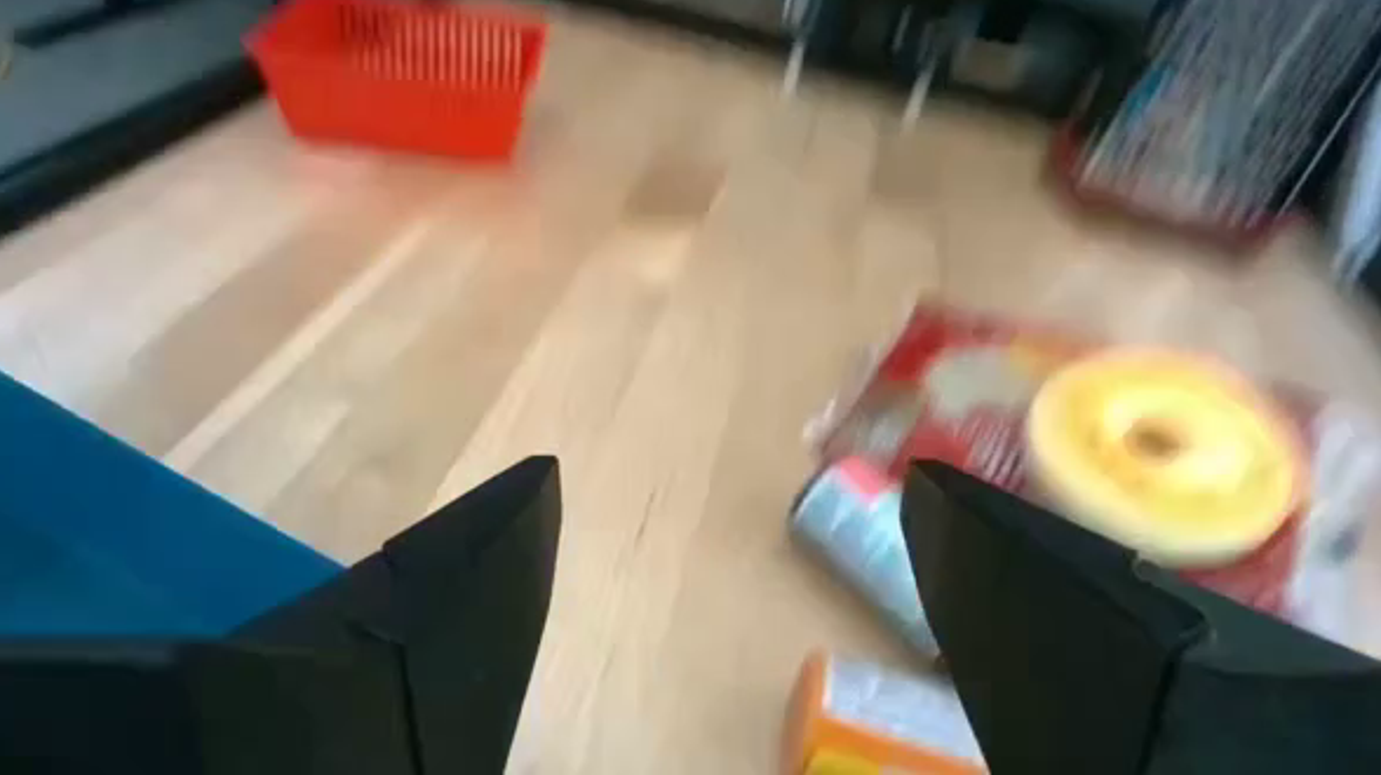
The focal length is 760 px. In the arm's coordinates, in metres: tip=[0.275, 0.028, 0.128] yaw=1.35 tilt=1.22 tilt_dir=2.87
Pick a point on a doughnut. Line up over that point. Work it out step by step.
Doughnut: pixel (1163, 447)
Spot straight below the gripper: below the picture
Error right in the picture: about 0.179 m
Error up in the picture: about 0.110 m
Picture right, in the arm's axes = (cos(yaw), sin(yaw)) = (cos(1.35), sin(1.35)) = (0.219, 0.976)
Picture up, in the arm's axes = (-sin(yaw), cos(yaw)) = (-0.976, 0.219)
Move = error right * picture right + error up * picture up = 0.179 * (0.219, 0.976) + 0.110 * (-0.976, 0.219) = (-0.068, 0.199) m
New position = tip + move = (0.275, 0.028) + (-0.068, 0.199) = (0.207, 0.227) m
Length of the move = sqrt((-0.068)^2 + 0.199^2) = 0.210 m
Lined up before the move (within 0.02 m)? 0.210 >= 0.02, so no
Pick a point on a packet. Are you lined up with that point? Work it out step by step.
Packet: pixel (961, 388)
Spot straight below the gripper: below the picture
Error right in the picture: about 0.136 m
Error up in the picture: about 0.169 m
Picture right, in the arm's axes = (cos(yaw), sin(yaw)) = (cos(1.35), sin(1.35)) = (0.219, 0.976)
Picture up, in the arm's axes = (-sin(yaw), cos(yaw)) = (-0.976, 0.219)
Move = error right * picture right + error up * picture up = 0.136 * (0.219, 0.976) + 0.169 * (-0.976, 0.219) = (-0.135, 0.170) m
New position = tip + move = (0.275, 0.028) + (-0.135, 0.170) = (0.140, 0.198) m
Length of the move = sqrt((-0.135)^2 + 0.170^2) = 0.217 m
Lined up (within 0.02 m)? 0.217 >= 0.02, so no
